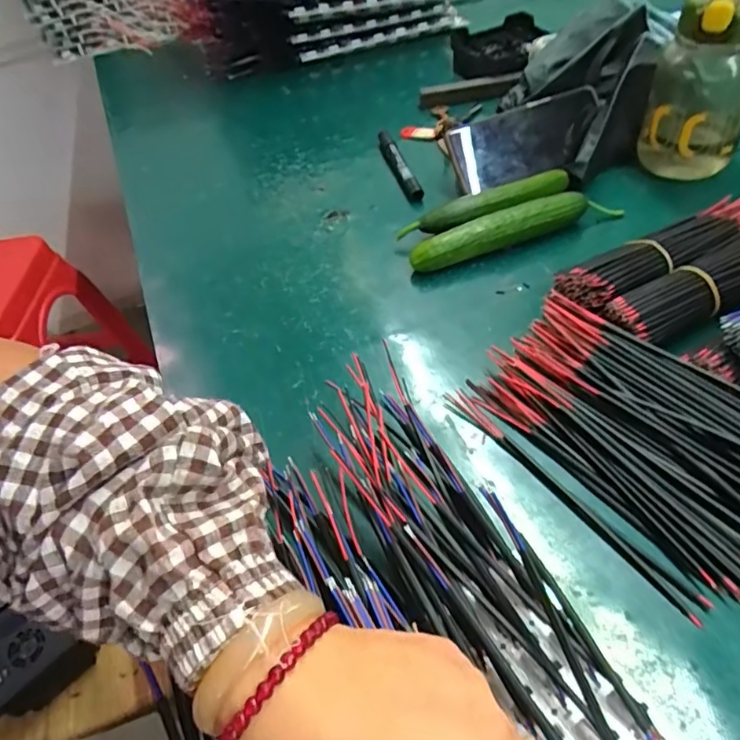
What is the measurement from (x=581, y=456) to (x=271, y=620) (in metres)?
0.230

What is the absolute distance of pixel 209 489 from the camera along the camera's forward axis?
244 millimetres

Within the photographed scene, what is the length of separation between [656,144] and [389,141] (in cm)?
28.1

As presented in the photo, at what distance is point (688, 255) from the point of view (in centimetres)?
43.2

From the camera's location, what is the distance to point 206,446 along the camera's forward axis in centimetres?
23.8

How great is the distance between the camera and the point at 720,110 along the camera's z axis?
0.498m

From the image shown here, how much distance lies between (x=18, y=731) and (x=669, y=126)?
0.791 m

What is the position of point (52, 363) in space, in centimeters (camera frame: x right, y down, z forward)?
(-15.3, -0.3, 26.7)

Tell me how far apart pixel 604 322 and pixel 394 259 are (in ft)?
0.648

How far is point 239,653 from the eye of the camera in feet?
0.645

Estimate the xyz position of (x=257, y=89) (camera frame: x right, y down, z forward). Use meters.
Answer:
(-0.171, -0.425, 0.838)

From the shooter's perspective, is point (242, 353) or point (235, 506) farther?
point (242, 353)

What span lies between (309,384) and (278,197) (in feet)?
0.901

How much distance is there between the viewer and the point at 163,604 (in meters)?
0.207

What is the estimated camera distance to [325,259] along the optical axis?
1.696 feet

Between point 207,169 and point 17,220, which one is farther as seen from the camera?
point 17,220

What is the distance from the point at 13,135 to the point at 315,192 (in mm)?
793

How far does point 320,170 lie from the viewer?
63.5 centimetres

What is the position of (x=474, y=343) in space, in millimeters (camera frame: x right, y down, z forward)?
(82, -21, 433)

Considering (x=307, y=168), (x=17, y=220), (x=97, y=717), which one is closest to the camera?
(x=97, y=717)

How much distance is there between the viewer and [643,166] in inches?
22.81

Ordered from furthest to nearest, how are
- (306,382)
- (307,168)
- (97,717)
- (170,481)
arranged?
(307,168) → (97,717) → (306,382) → (170,481)

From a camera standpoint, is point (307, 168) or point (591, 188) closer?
point (591, 188)
